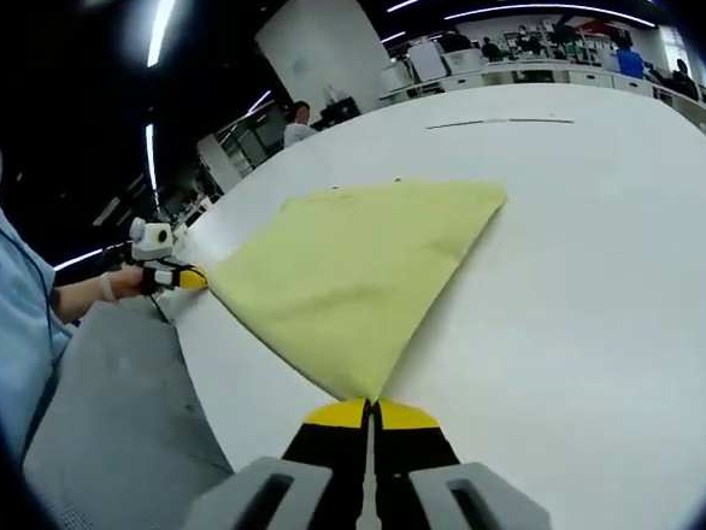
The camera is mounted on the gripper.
Where along the depth axis is the spot at pixel [549, 189], counting from the camera?
Answer: It's 17.2 cm away.
Tell me which of the spot at pixel [252, 253] and the spot at pixel [495, 216] is more distant from the lens.
Answer: the spot at pixel [252, 253]
Estimate, in the real 3D scene, the distance from the spot at pixel [495, 216] to the spot at pixel [363, 301].
Answer: The distance is about 12.7 cm.
Is the spot at pixel [441, 210] less than 10 cm away from where the picture was taken? Answer yes or no.
Answer: no
Is it the spot at pixel [290, 454] or the spot at pixel [564, 176] that's closer to the camera?
Answer: The spot at pixel [290, 454], I think.
Depth to the spot at pixel [363, 301], please.
Answer: I'd estimate 16.7 cm.
Estimate, in the real 3D scene, the distance from the spot at pixel [290, 454] to the spot at pixel [441, 210].
Answer: It comes to 20.7 cm.
